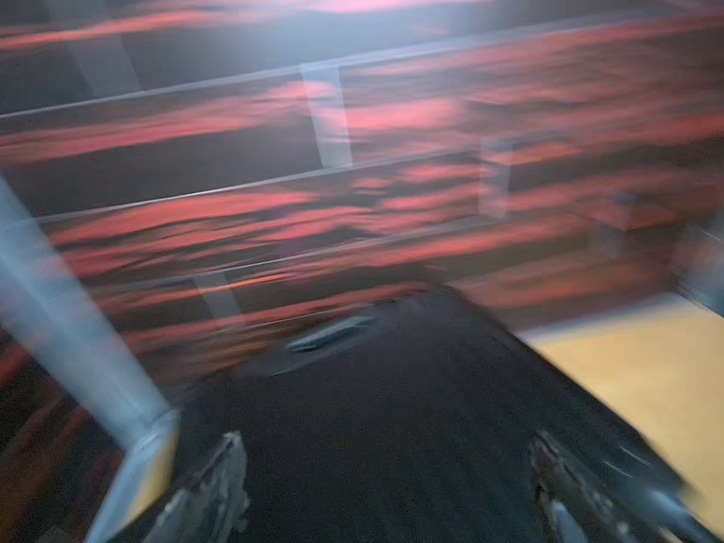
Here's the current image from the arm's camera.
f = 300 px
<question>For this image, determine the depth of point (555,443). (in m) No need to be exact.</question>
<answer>0.25 metres</answer>
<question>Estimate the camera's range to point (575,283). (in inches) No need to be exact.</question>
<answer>22 inches</answer>
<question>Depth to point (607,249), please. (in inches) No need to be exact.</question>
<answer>21 inches</answer>
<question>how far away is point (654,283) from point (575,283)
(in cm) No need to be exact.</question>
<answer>20 centimetres</answer>
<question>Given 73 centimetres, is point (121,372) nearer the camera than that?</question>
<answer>Yes</answer>
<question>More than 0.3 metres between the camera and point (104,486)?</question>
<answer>Yes</answer>
